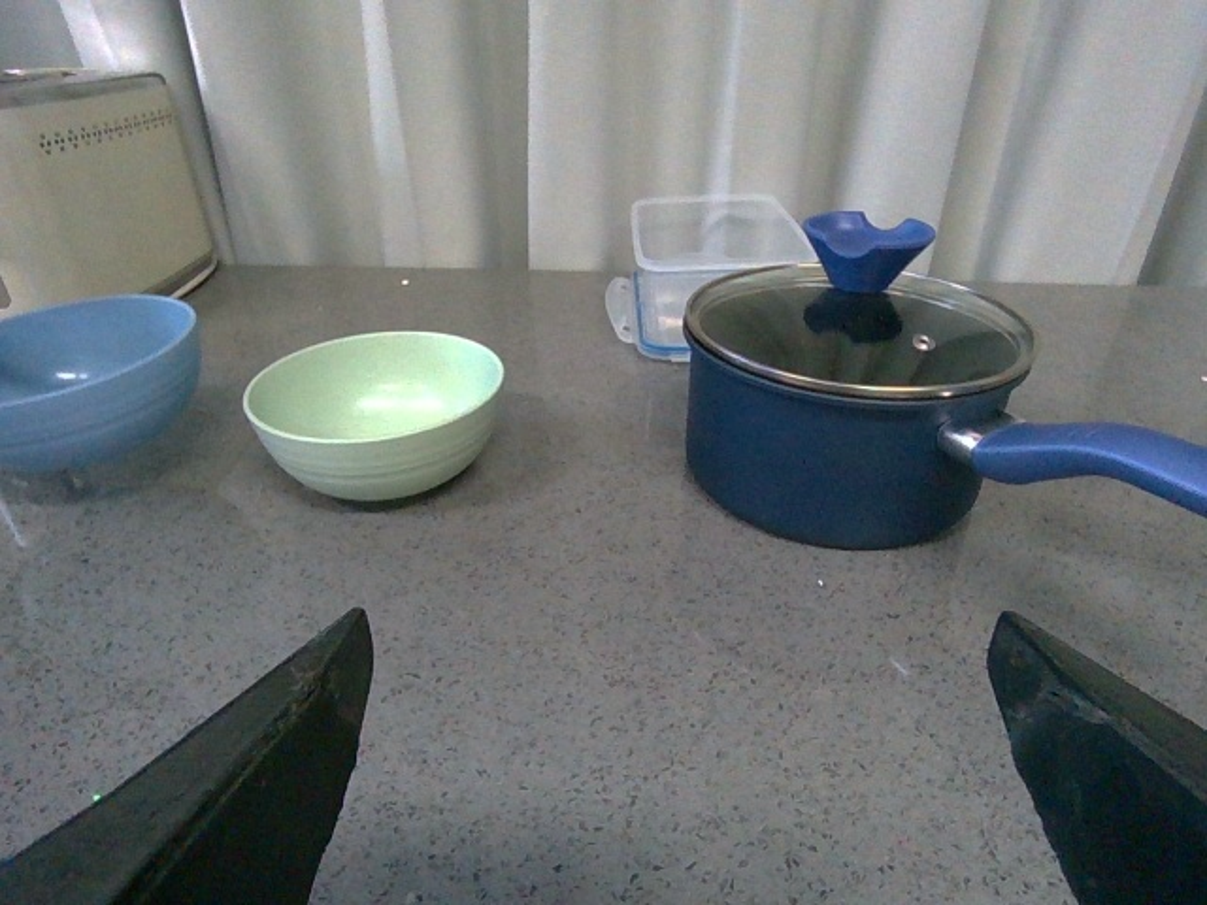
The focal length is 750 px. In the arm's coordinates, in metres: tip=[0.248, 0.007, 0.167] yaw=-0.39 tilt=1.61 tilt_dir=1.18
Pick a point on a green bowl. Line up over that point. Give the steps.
Green bowl: pixel (374, 413)
Where the gripper would land: below the image
Gap right in the image ≈ -0.150 m
Gap up in the image ≈ 0.336 m
Image right, in the arm's axes = (cos(yaw), sin(yaw)) = (cos(-0.39), sin(-0.39)) = (0.925, -0.380)
Image up, in the arm's axes = (-sin(yaw), cos(yaw)) = (0.380, 0.925)
Move = gap right · image right + gap up · image up = -0.150 · (0.925, -0.380) + 0.336 · (0.380, 0.925) = (-0.011, 0.368) m
Goal = tip + move = (0.248, 0.007) + (-0.011, 0.368) = (0.237, 0.375) m
Length of the move = √((-0.011)² + 0.368²) = 0.368 m
Lined up already (within 0.02 m)? 0.368 ≥ 0.02, so no
